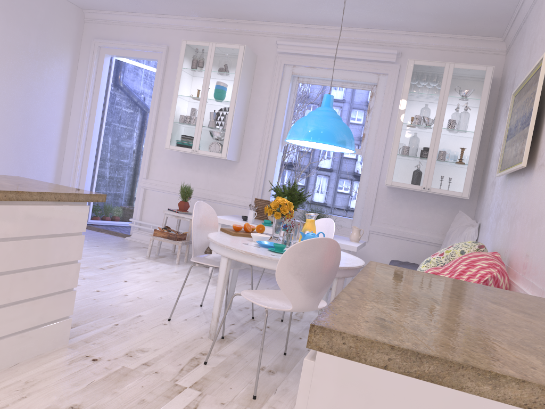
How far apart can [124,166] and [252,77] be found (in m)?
2.56

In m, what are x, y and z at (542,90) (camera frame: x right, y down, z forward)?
(1.59, -0.67, 2.78)

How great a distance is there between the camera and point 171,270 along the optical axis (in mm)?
4824

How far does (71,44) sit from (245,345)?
5.14 m

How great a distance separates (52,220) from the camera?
7.67 feet

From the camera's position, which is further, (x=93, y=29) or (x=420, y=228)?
(x=93, y=29)

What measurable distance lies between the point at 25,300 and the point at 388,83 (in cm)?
427

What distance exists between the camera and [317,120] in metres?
3.50

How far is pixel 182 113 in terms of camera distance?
5.58 metres

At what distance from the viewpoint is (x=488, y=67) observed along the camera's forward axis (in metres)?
4.59

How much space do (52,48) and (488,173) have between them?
540 centimetres

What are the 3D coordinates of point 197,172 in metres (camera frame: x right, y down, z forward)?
(-0.95, -0.40, 5.96)

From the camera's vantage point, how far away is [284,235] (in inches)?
133

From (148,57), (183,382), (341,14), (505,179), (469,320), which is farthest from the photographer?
(148,57)

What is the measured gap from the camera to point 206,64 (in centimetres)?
549

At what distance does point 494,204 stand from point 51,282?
3239 mm

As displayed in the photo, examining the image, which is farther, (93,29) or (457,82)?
(93,29)

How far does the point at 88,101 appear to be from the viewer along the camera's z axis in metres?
6.44

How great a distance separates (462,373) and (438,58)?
16.2 ft

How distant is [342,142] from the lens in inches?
137

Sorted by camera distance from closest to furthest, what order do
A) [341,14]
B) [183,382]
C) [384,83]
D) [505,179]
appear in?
[183,382] < [505,179] < [341,14] < [384,83]

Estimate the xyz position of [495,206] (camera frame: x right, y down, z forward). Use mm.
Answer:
(1751, 19, 3701)

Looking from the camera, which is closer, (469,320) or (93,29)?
(469,320)
